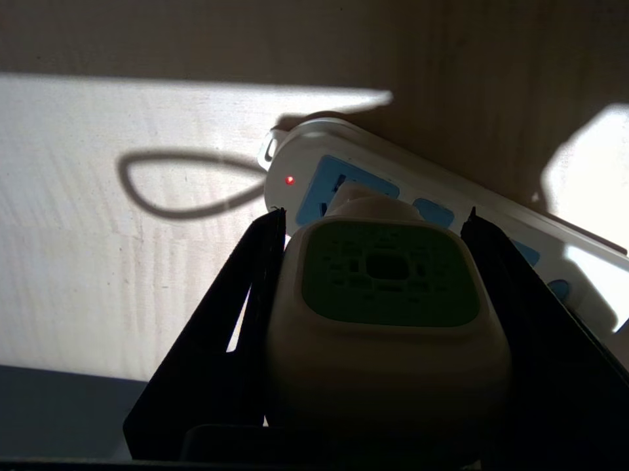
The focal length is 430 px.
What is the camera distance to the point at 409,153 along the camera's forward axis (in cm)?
19.5

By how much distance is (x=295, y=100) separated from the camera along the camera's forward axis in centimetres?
19.6

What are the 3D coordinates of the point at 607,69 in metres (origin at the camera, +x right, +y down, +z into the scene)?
(0.121, -0.069, 0.170)

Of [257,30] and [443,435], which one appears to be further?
[257,30]

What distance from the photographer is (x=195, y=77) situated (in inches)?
7.81

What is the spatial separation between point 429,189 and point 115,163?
157mm

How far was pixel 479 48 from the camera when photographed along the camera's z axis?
17.5 cm

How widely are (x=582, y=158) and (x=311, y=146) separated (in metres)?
0.123

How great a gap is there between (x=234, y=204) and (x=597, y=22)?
17.8cm

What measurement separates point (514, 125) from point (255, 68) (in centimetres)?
11.8

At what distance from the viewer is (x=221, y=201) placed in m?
0.224

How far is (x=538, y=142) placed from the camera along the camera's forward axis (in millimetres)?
187

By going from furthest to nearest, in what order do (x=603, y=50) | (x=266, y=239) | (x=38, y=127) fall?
1. (x=38, y=127)
2. (x=603, y=50)
3. (x=266, y=239)

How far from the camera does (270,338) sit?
0.275ft

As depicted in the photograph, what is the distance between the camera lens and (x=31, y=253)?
258 millimetres

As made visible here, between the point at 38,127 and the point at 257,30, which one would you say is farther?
the point at 38,127

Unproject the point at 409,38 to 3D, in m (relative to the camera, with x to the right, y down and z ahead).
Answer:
(0.040, -0.082, 0.177)
